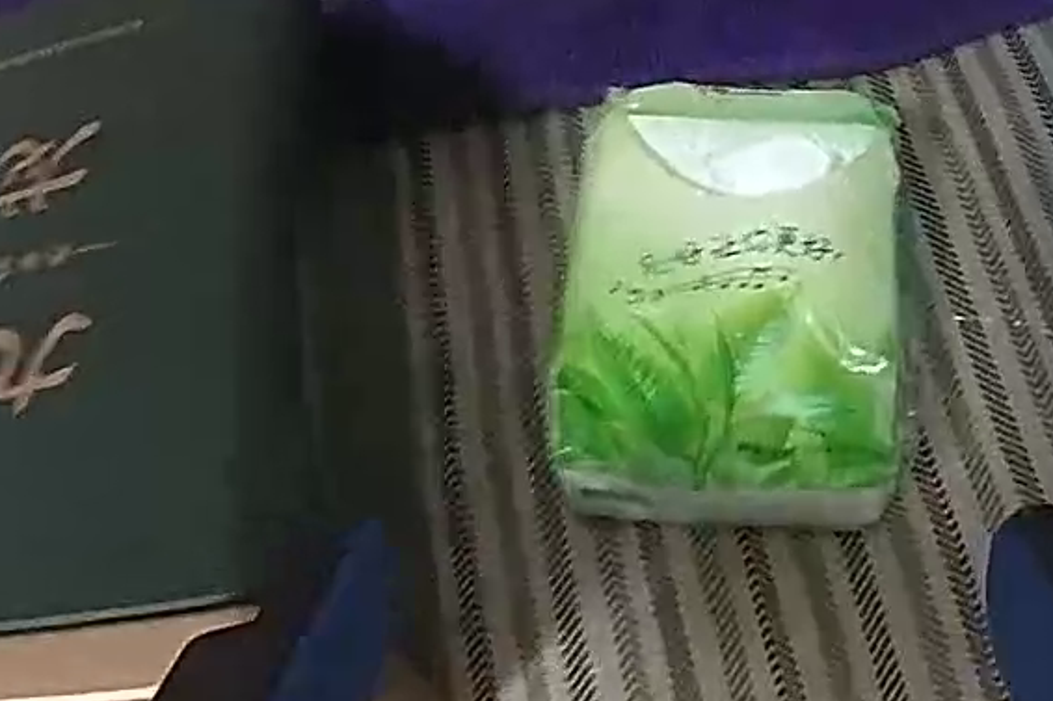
Which way do you tap the dark green book, left or right in this view, to close the gap between it and the green tissue packet at (728, 380)? Format: JSON
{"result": "right"}
If the robot pushed the dark green book sideways toward the green tissue packet at (728, 380), would it push to the left or right, as seen by the camera? Format: JSON
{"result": "right"}
